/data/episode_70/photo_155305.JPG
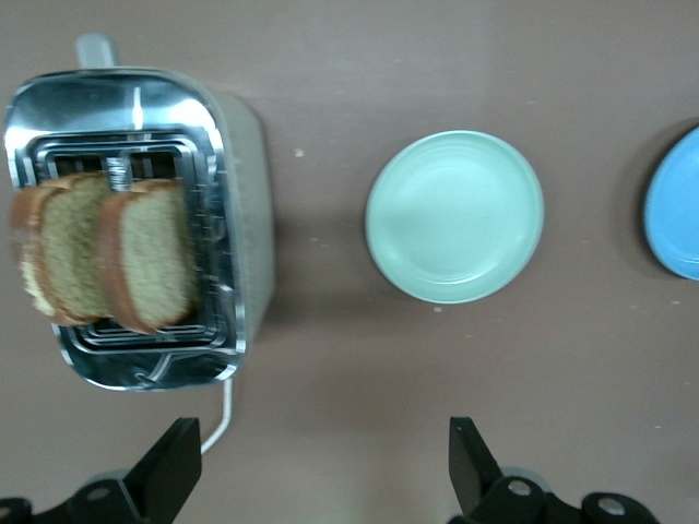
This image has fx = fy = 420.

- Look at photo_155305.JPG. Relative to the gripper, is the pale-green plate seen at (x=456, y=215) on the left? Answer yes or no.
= no
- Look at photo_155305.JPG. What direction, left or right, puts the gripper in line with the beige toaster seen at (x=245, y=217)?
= left
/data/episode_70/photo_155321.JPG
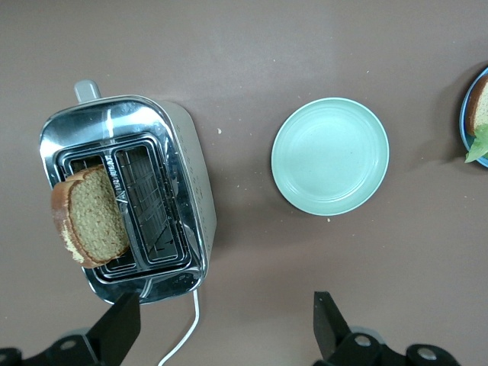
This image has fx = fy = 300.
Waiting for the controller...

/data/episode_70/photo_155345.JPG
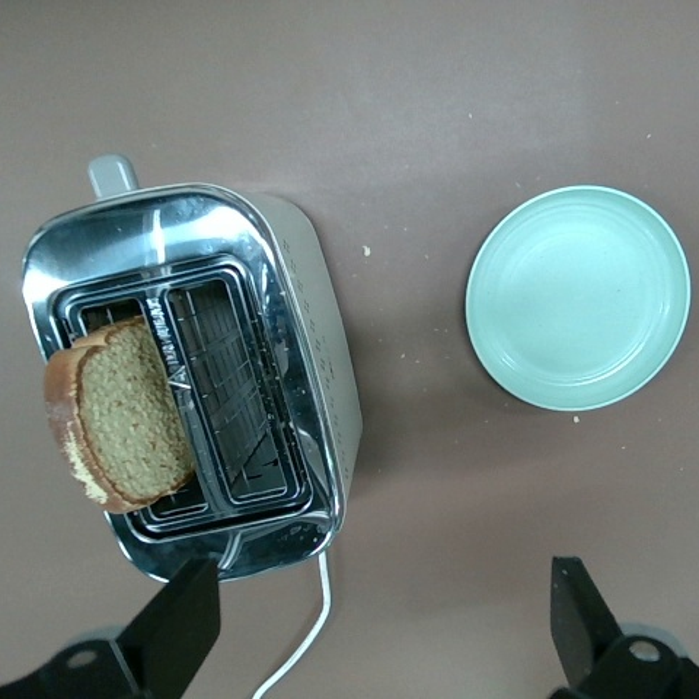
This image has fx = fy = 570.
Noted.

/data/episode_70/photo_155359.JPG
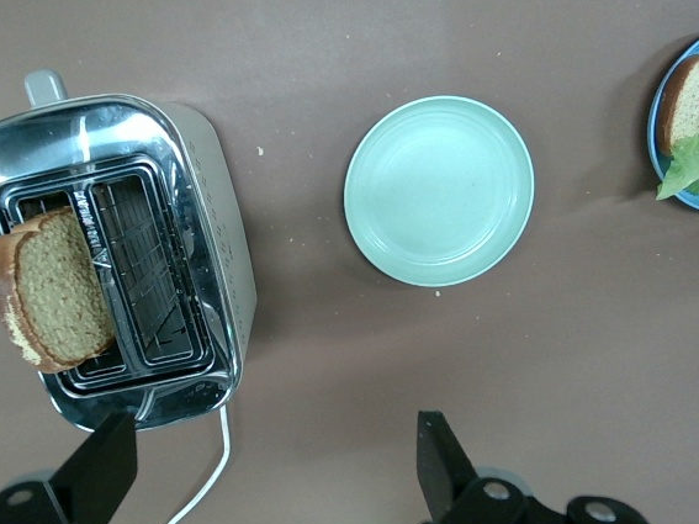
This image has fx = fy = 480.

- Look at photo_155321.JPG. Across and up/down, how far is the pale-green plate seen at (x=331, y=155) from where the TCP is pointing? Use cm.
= 15.6 to the right and 8.4 up
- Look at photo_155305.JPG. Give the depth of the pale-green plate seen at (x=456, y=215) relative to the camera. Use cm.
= 49.7
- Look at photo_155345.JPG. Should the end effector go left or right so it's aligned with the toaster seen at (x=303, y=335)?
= left
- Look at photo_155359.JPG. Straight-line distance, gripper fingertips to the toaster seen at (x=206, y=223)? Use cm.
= 19.7
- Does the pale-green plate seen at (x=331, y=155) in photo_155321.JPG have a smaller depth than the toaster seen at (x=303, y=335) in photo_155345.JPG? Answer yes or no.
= no
